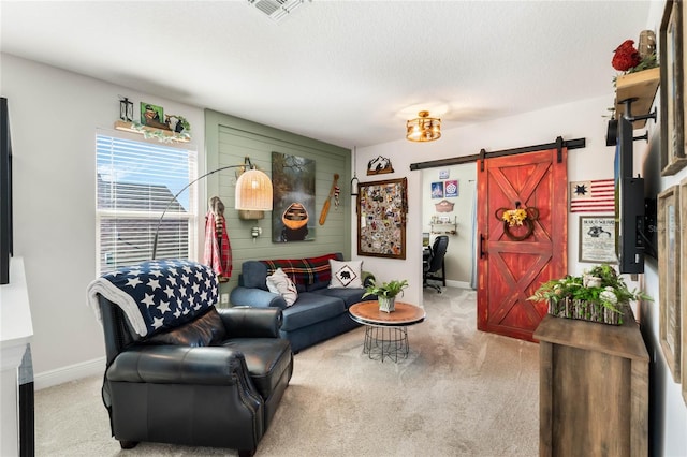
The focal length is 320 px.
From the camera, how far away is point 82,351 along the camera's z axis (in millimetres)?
2754

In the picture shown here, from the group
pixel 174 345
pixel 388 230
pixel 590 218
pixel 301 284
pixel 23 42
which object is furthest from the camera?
pixel 388 230

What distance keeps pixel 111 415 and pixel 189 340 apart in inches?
21.0

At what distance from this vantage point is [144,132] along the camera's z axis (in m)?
3.04

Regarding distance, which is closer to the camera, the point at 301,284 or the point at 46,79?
the point at 46,79

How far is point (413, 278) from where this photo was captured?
4730mm

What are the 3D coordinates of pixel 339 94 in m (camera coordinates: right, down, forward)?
(-0.04, -1.31, 3.13)

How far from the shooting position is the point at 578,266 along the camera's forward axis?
11.0 ft

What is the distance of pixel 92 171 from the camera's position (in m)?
2.80

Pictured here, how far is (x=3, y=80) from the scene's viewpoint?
2.39 metres

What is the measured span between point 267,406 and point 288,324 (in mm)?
1198

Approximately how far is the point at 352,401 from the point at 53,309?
8.29 ft

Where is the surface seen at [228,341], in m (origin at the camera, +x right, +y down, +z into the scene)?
(-0.86, 0.85, 2.39)

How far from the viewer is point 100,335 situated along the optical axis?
9.36 feet

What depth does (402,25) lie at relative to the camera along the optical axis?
81.3 inches

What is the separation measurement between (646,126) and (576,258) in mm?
1701

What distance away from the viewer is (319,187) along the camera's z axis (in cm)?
492

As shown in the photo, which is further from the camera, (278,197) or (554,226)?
(278,197)

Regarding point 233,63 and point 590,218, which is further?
point 590,218

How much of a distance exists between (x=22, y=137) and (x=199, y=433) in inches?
101

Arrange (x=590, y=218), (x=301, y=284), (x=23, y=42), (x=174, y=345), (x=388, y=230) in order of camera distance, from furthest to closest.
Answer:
(x=388, y=230) → (x=301, y=284) → (x=590, y=218) → (x=23, y=42) → (x=174, y=345)

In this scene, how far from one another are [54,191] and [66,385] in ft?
5.19

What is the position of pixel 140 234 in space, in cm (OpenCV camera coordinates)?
(-199, 6, 312)
